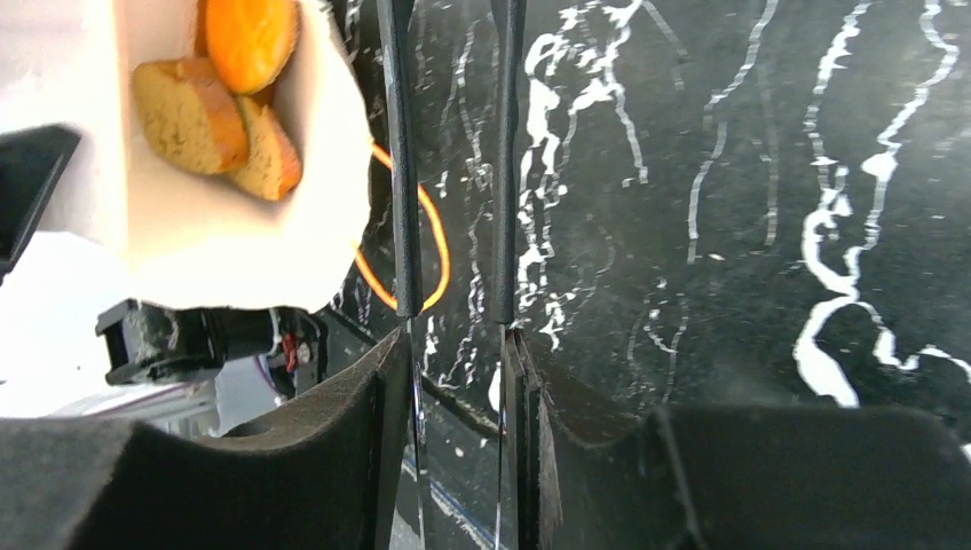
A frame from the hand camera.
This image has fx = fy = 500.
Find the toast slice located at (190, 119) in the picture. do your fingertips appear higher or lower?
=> lower
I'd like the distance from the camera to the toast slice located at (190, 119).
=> 0.347 m
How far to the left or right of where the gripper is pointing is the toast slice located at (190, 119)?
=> 0.196 m to the left
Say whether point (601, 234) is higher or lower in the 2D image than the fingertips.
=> higher
